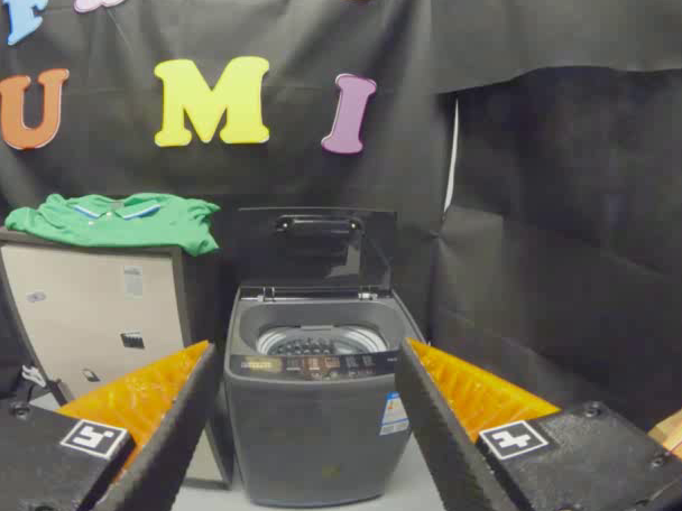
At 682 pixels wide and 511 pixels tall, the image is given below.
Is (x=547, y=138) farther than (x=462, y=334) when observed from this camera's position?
No

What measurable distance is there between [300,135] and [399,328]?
0.74 meters

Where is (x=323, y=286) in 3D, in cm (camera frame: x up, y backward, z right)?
(-8.9, -91.5, -4.2)

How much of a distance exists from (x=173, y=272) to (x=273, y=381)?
29.5 centimetres

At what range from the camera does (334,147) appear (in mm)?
1152

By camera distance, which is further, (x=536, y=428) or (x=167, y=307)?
(x=167, y=307)

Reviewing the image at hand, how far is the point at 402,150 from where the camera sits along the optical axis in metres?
1.17

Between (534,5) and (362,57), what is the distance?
607 millimetres

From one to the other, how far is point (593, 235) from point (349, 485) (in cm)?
96.1

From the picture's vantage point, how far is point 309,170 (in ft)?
3.81

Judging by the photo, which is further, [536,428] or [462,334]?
[462,334]

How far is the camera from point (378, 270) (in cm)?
91.7

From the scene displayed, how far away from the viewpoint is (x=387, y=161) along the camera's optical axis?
47.07 inches

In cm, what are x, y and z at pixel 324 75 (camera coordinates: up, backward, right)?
(64.9, -103.2, -4.3)

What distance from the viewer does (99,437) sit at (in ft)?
0.22

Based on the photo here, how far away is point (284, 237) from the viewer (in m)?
0.83

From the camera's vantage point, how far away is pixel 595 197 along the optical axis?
2.320ft

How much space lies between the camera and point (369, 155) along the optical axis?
47.11 inches

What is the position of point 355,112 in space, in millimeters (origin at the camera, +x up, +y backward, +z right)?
(531, -1113, 52)

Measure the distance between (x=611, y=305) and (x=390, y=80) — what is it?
1024 mm

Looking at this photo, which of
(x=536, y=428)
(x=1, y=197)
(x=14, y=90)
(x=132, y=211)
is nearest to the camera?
(x=536, y=428)

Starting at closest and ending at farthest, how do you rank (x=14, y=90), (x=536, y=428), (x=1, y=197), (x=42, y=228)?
(x=536, y=428), (x=42, y=228), (x=14, y=90), (x=1, y=197)

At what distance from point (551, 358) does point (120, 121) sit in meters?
1.51
